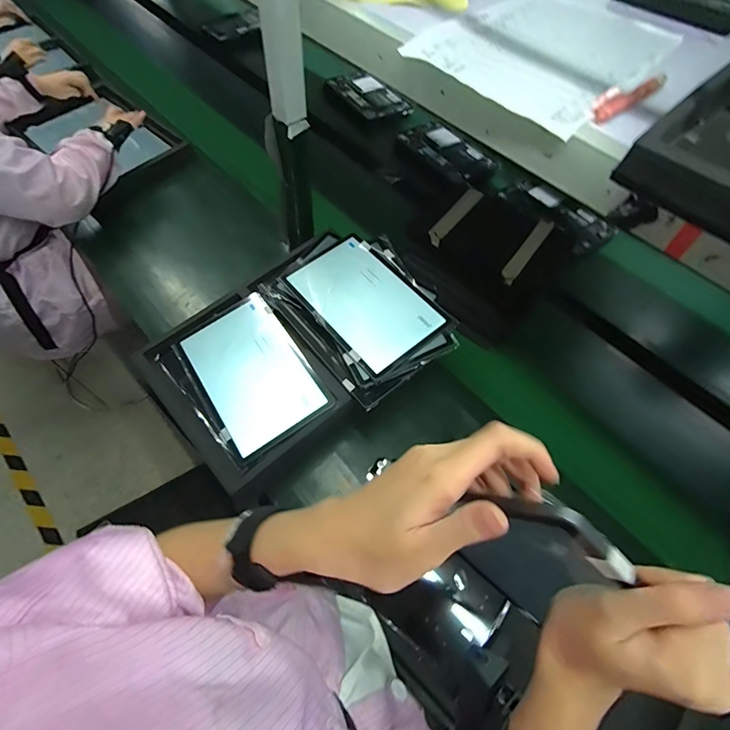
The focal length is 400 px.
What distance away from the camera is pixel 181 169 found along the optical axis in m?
1.031

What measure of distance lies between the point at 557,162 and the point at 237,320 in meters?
0.514

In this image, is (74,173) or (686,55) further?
(74,173)

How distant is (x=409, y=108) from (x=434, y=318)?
90.9cm

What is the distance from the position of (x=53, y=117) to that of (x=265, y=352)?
1.113 m

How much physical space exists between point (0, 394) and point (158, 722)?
204.6 cm

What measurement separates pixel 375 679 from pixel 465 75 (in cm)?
61.4

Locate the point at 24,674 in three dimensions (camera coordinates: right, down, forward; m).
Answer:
(-0.159, 0.144, 0.186)

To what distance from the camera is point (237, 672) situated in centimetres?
26.2

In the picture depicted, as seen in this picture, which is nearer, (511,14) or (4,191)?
(511,14)

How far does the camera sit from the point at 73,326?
42.29 inches

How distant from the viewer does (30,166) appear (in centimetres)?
77.7

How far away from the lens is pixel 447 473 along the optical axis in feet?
0.731

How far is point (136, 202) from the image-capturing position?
1.026 m

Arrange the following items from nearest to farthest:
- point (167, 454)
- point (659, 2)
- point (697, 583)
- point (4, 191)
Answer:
point (697, 583)
point (659, 2)
point (4, 191)
point (167, 454)

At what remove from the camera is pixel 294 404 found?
61.8 centimetres

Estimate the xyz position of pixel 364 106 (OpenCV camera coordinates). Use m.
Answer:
(-0.003, -0.794, 1.223)

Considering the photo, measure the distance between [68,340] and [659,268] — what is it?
5.162ft

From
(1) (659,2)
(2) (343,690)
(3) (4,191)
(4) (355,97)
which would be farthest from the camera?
(4) (355,97)

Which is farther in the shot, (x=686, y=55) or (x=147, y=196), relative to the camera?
(x=147, y=196)

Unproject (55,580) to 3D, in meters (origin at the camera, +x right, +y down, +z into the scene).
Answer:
(-0.193, 0.134, 0.248)

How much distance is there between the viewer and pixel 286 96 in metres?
0.616

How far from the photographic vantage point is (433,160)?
1.089 meters
